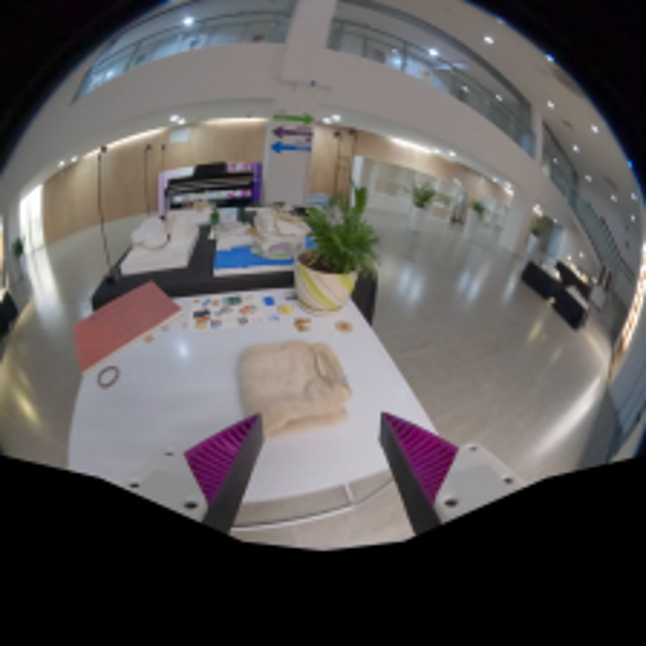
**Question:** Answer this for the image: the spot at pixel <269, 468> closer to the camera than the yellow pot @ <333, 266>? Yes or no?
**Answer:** yes

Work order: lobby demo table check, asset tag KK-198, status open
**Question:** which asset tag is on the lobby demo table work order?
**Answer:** The asset tag on the work order is KK-198.

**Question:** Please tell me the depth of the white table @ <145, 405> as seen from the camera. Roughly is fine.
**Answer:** 0.41 m

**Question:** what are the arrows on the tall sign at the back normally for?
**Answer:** They point people in the right direction around the building.

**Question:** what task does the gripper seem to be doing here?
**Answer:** Folding or picking up a cloth

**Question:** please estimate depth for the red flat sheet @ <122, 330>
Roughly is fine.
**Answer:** 0.54 m

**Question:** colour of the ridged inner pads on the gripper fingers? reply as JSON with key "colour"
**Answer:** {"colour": "purple"}

